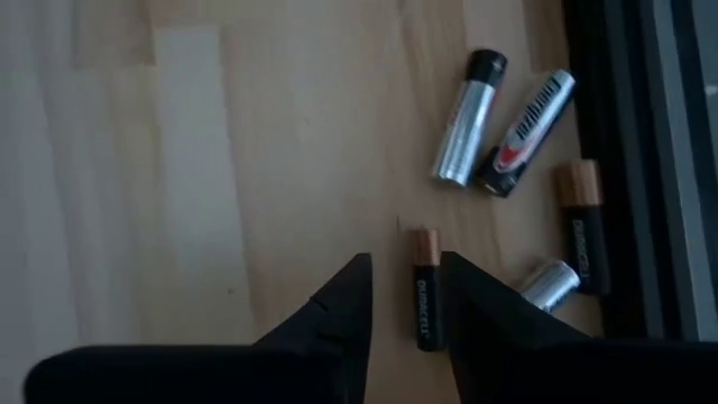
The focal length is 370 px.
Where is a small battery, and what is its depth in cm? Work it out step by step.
Location: (509, 157)
Edge pixels: (489, 189), (567, 72)
Apparent size = √((567 - 489)² + (189 - 72)²) = 141 px
Real size ≈ 5.0 cm
Depth = focal length · real size / apparent size = 370 · 5.0 / 141 = 13.1 cm
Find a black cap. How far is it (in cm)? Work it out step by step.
Location: (487, 61)
Edge pixels: (469, 62), (504, 71)
Apparent size = √((504 - 469)² + (71 - 62)²) = 36 px
Real size ≈ 1.2 cm
Depth = focal length · real size / apparent size = 370 · 1.2 / 36 = 12.3 cm
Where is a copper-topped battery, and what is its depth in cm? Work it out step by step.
Location: (577, 174)
Edge pixels: (575, 161), (581, 205)
Apparent size = √((581 - 575)² + (205 - 161)²) = 44 px
Real size ≈ 1.6 cm
Depth = focal length · real size / apparent size = 370 · 1.6 / 44 = 13.5 cm
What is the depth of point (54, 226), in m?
0.12
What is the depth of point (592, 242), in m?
0.13
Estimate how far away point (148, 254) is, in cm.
12.3
